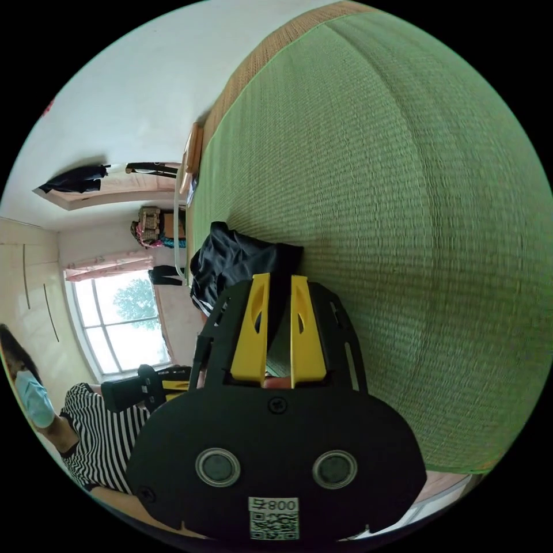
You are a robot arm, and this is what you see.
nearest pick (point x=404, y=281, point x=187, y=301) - point x=404, y=281
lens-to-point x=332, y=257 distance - 15.8 centimeters
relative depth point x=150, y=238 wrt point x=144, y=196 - 34.5 centimeters
